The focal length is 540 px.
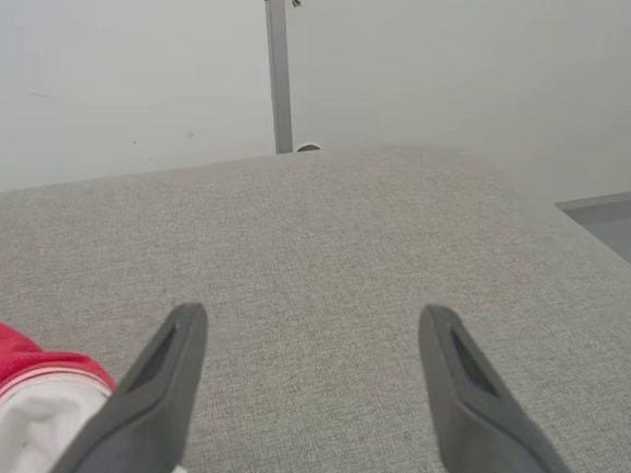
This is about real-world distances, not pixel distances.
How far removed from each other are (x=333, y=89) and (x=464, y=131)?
0.211 m

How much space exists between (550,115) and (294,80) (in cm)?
39.2

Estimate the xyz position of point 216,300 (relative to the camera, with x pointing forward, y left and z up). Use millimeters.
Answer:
(275, 51, -33)

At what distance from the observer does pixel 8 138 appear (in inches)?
22.37

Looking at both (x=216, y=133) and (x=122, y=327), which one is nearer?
(x=122, y=327)

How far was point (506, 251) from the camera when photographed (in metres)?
0.329

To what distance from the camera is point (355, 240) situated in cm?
32.9

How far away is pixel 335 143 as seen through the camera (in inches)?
29.53

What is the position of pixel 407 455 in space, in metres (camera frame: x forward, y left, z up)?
(0.204, -0.036, -0.085)

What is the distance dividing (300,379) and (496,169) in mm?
295

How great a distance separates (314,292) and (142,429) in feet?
0.693

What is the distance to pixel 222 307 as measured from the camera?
271 millimetres

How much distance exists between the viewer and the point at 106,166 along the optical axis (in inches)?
24.12

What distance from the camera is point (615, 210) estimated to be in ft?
3.453

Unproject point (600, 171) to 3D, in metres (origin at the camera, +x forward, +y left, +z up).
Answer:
(0.894, -0.467, 0.106)

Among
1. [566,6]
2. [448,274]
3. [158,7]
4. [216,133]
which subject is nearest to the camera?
[448,274]

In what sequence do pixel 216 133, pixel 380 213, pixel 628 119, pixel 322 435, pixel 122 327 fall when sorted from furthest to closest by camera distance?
pixel 628 119
pixel 216 133
pixel 380 213
pixel 122 327
pixel 322 435

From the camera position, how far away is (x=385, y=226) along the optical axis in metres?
0.345

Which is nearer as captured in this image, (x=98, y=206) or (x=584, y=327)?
(x=584, y=327)

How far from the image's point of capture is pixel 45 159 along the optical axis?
58.9 centimetres

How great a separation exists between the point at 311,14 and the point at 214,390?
21.29 inches

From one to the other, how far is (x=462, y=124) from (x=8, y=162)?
22.98 inches

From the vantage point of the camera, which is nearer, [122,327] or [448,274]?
[122,327]
